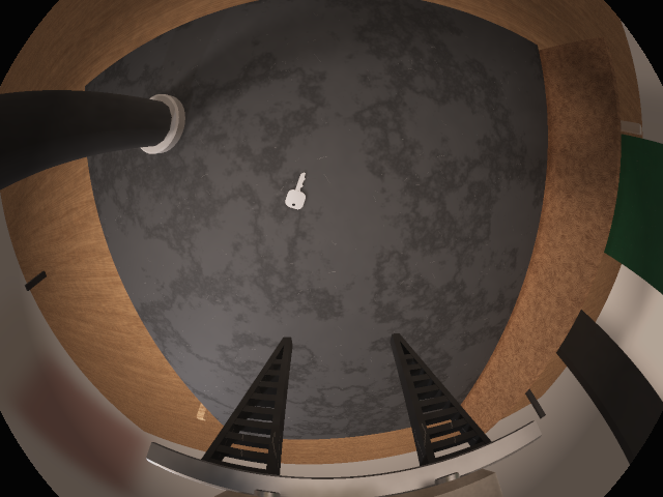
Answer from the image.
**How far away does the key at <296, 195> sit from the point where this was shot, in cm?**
29.8 cm from the camera.

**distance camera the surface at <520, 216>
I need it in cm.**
About 32.6 cm from the camera.

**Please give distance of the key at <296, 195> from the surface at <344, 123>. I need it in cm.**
Best guess: 11.4 cm.

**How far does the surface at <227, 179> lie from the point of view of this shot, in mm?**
The surface at <227, 179> sits about 285 mm away.

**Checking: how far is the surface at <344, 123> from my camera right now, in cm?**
Roughly 26.4 cm.

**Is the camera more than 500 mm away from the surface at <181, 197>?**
no

